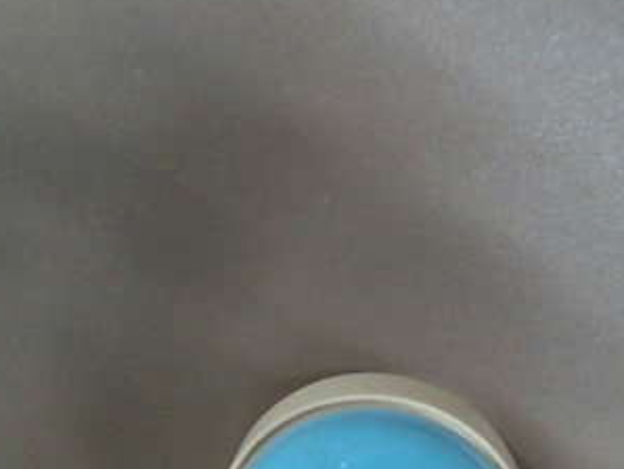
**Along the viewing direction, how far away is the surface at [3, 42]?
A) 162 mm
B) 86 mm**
A

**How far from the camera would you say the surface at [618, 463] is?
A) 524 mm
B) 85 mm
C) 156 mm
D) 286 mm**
C

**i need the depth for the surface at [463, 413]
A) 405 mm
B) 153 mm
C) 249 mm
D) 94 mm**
B

